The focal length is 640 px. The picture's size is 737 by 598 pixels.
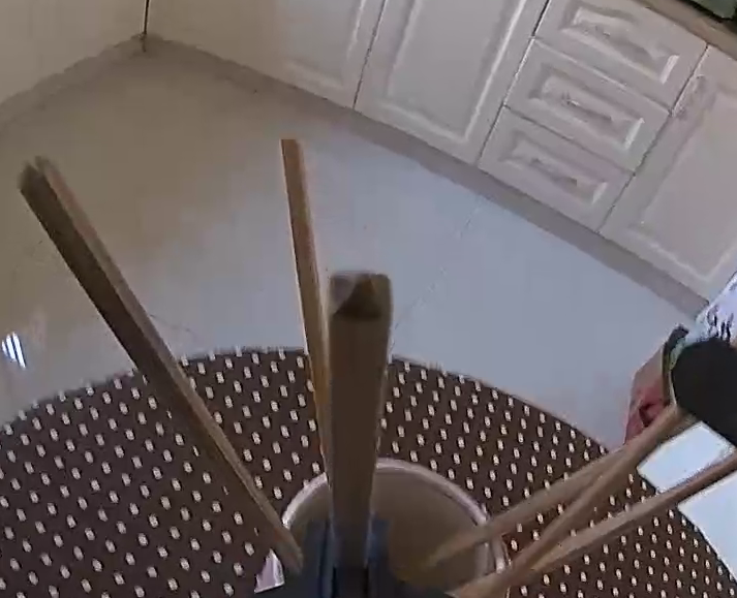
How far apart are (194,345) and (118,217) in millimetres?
416

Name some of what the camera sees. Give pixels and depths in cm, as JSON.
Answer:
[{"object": "cup", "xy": [435, 511], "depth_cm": 21.3}, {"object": "round polka-dot table", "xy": [36, 570], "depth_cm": 24.4}]

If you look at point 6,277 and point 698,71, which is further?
point 698,71

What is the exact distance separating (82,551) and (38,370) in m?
0.941

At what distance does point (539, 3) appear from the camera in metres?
1.455

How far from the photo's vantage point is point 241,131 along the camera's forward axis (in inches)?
69.32

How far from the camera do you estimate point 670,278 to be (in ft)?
5.680

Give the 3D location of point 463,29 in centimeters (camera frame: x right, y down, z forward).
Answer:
(25.2, -72.4, 158.2)

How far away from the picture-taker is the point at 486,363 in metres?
1.375

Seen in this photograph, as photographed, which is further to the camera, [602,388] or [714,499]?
[602,388]

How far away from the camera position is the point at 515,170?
1770mm

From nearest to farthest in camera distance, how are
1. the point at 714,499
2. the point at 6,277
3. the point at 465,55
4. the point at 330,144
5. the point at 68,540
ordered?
the point at 68,540 → the point at 714,499 → the point at 6,277 → the point at 465,55 → the point at 330,144

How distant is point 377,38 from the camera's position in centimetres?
170.1

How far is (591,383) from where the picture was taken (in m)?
1.423

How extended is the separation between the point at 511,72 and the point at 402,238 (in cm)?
54.3

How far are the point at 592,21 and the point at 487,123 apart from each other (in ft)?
1.412

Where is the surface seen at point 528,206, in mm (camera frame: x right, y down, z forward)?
(461, -276, 1796)

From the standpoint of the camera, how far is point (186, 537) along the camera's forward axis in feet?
0.916
